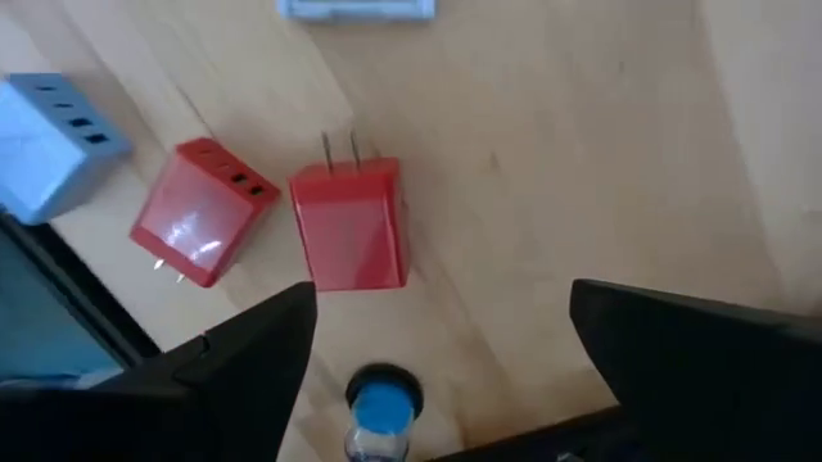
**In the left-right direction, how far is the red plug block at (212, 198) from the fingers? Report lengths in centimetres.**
9.8 cm to the left, more or less.

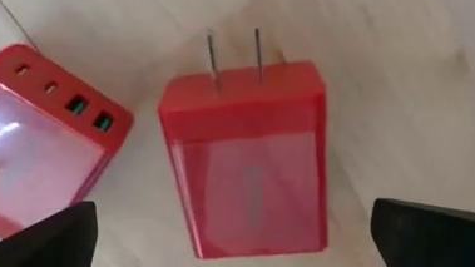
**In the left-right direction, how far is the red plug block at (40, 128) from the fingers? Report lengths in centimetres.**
5.7 cm to the left, more or less.

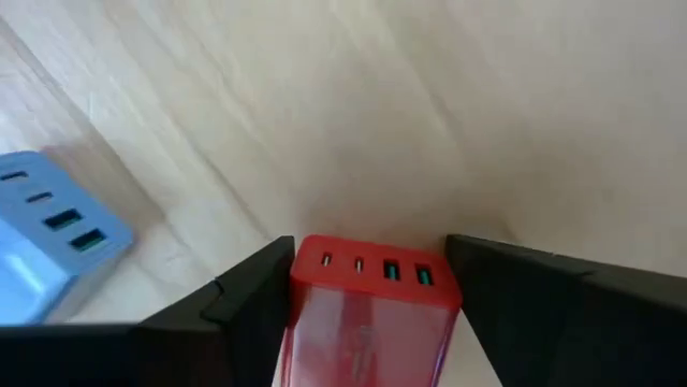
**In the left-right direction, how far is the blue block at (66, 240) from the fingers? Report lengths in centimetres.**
9.2 cm to the left, more or less.

